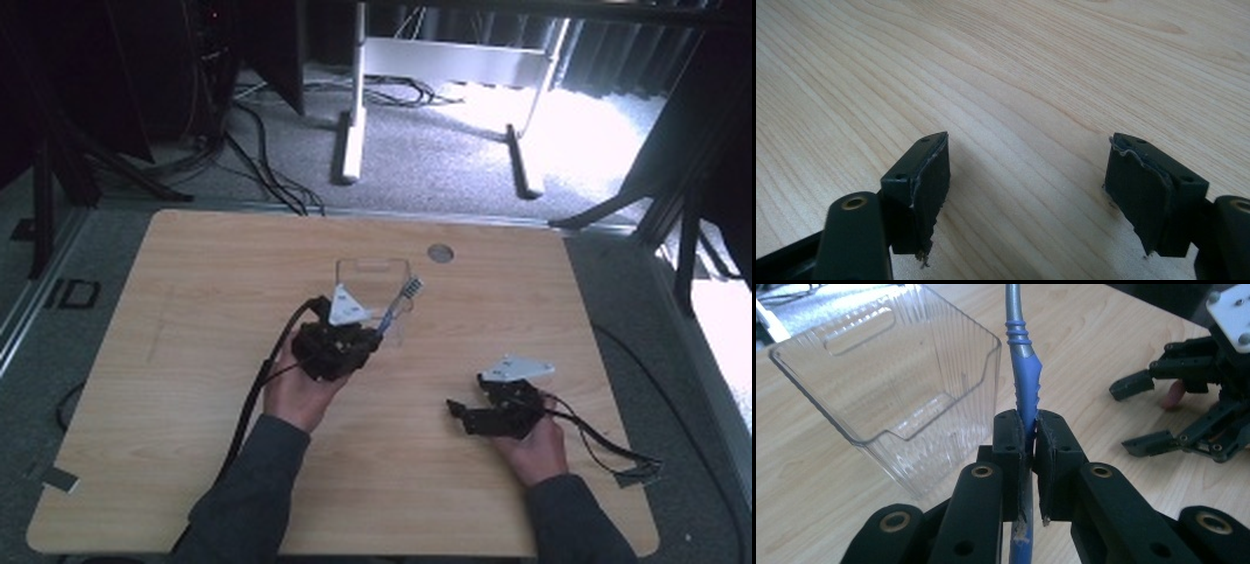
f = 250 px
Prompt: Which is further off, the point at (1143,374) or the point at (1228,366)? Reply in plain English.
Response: The point at (1143,374), by depth.

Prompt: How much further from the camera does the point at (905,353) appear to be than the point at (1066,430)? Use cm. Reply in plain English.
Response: The gap is 12.7cm.

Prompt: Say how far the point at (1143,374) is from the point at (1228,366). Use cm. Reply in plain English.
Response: They're about 6.5cm apart.

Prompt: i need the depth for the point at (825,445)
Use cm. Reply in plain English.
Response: Looks like 24.0cm.

